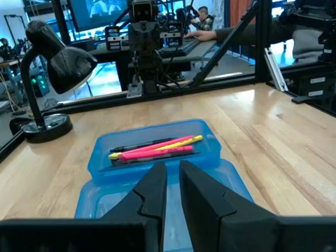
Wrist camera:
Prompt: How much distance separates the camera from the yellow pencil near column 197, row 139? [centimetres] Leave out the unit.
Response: 43.1

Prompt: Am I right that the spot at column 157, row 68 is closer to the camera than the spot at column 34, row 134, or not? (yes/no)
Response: no

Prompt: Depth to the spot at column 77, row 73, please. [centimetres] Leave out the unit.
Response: 54.3

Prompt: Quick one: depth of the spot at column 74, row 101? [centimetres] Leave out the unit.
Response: 84.2

